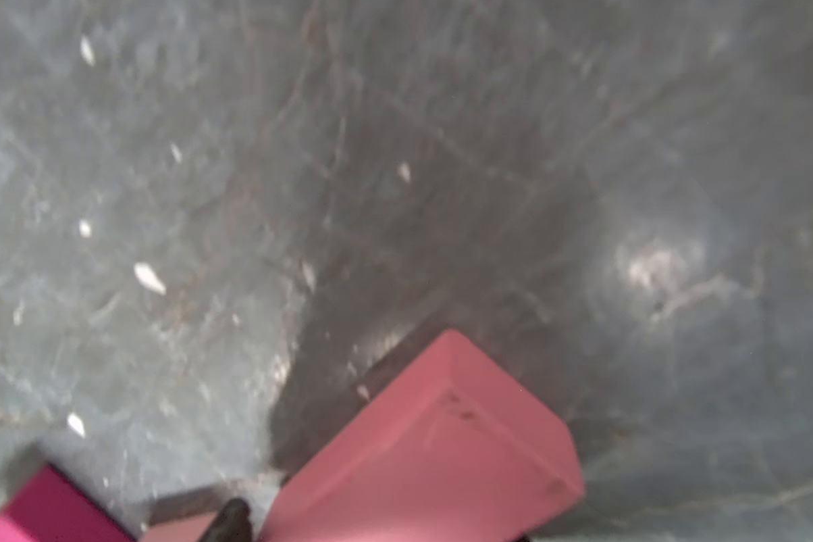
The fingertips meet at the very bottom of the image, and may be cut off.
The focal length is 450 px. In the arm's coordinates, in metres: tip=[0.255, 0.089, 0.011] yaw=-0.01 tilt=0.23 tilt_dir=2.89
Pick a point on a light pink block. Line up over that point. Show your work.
Light pink block: pixel (420, 482)
Spot straight below the gripper: (372, 522)
Offset right in the picture ≈ 0.010 m
Offset up in the picture ≈ 0.023 m
Picture right, in the arm's axes = (cos(yaw), sin(yaw)) = (cos(-0.01), sin(-0.01)) = (1.000, -0.010)
Picture up, in the arm's axes = (-sin(yaw), cos(yaw)) = (0.010, 1.000)
Move = offset right × picture right + offset up × picture up = 0.010 × (1.000, -0.010) + 0.023 × (0.010, 1.000) = (0.010, 0.023) m
Goal = tip + move = (0.255, 0.089) + (0.010, 0.023) = (0.265, 0.112) m
Distance to move = √(0.010² + 0.023²) = 0.025 m
Lined up before the move (within 0.02 m)? 0.025 ≥ 0.02, so no
